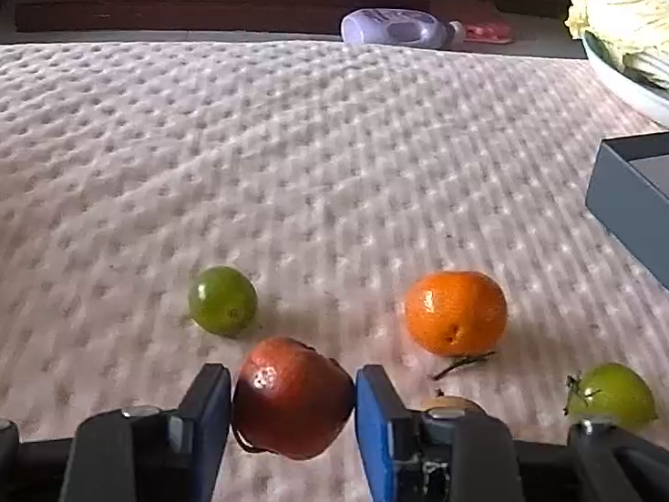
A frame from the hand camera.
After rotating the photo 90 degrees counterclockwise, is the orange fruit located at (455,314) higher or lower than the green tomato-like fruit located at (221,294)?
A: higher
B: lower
A
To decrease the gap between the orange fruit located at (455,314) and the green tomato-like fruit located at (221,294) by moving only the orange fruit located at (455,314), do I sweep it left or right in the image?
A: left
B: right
A
